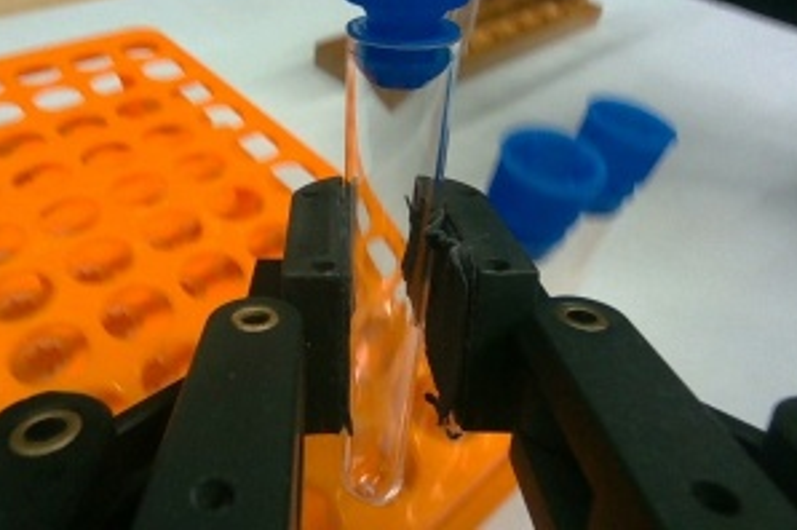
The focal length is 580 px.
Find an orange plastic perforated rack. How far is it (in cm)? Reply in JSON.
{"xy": [89, 175], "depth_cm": 19.0}
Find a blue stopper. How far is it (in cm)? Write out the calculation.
Pixel: (546, 180)
Edge pixels: (502, 156), (578, 215)
Span in the image = sqrt((578 - 502)^2 + (215 - 156)^2) = 96 px
Actual span ≈ 1.5 cm
Distance = focal length * actual span / span in the image = 580 * 1.5 / 96 = 9.1 cm
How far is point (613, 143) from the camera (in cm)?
10.0
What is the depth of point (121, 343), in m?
0.14
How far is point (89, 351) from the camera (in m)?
0.14
